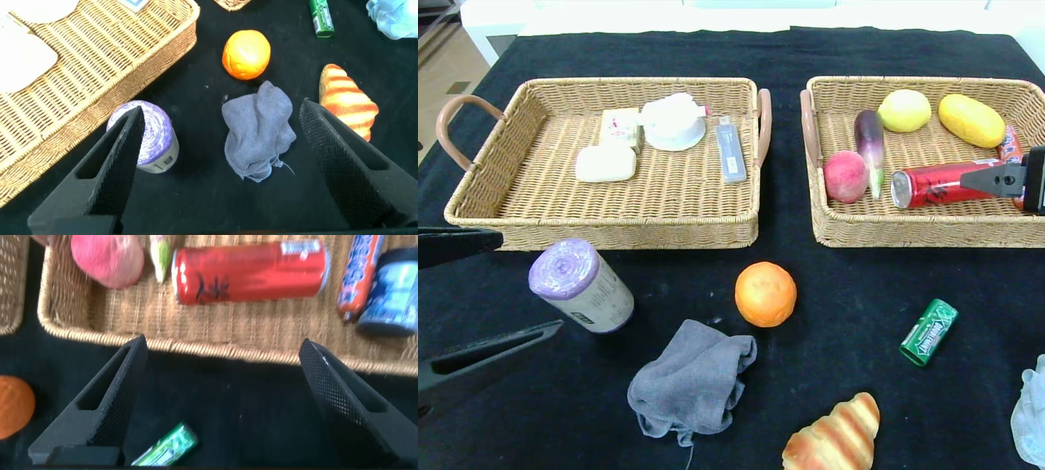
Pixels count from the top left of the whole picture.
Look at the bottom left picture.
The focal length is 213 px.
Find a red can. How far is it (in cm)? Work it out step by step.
Pixel: (252, 270)
Edge pixels: (174, 277), (326, 267)
Size in the image = sqrt((326 - 174)^2 + (277 - 267)^2) = 152 px
True size: about 14.7 cm
Depth = focal length * true size / size in the image = 213 * 14.7 / 152 = 20.6 cm
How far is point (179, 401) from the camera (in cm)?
25.8
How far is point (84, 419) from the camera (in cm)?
7.4
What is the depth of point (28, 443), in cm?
26.5
